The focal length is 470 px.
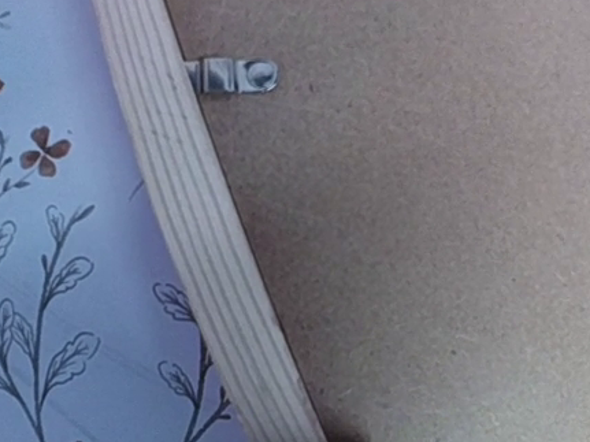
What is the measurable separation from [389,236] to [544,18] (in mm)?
82

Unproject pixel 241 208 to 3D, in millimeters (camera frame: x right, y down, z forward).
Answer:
(-11, -3, 96)

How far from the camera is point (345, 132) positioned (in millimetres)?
101

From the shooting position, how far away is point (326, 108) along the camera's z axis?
10.1 cm

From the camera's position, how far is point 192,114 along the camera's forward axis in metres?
0.09

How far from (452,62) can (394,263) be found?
52 mm

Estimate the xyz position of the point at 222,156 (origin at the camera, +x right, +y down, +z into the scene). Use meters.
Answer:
(-0.015, -0.013, 0.096)

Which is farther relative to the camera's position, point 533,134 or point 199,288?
point 533,134

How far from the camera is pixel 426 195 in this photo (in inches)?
4.02

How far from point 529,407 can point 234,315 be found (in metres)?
0.08

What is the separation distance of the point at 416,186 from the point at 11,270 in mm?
95

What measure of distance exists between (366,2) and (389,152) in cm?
3.9

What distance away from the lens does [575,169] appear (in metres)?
0.11

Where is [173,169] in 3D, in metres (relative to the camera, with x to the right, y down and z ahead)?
(-0.023, -0.010, 0.087)

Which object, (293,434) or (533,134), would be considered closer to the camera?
(293,434)

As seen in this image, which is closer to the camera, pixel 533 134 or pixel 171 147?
pixel 171 147

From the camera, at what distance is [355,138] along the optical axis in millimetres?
101

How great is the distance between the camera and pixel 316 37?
0.10 m

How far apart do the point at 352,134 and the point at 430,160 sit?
19 millimetres

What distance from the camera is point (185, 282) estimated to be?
0.281ft

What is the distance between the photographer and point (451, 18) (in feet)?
0.35
